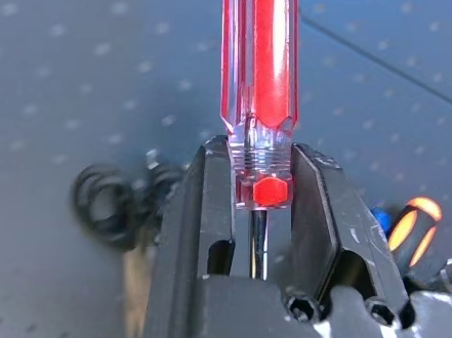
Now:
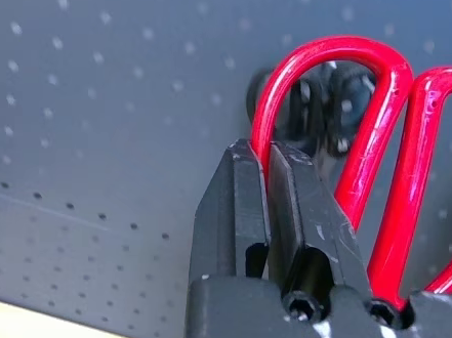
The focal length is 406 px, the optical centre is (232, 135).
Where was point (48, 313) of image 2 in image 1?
out of view
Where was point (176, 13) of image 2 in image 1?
[16, 128]
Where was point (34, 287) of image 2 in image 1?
out of view
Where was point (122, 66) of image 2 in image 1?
out of view
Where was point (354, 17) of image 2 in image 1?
[180, 138]
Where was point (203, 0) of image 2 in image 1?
[42, 118]
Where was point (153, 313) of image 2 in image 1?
out of view
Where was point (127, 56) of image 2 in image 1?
out of view
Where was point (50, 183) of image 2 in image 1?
out of view
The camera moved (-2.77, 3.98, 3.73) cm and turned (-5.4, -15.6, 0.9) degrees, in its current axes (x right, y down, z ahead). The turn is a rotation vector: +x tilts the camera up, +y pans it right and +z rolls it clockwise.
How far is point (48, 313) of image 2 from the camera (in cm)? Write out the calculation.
Match in image 1: out of view, so can't triangulate
Depth ≈ 35.6 cm
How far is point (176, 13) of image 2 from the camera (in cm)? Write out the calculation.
Match in image 1: (16, 128)
Lens distortion: small
With the camera's turn undone = (16, 128) rotated by (5.4, 15.6, -0.9) degrees = (142, 94)
Disparity in y = 94 - 13 = 81 px
Pixels from centre = 94 - 135 = -41 px
Depth = (focal length * move down - pixels from centre * move ahead) / disparity = (406 * 3.98 - (-41) * 3.73) / 81 = (1615.88 - (-152.93)) / 81 = 1768.81 / 81 = 21.8 cm
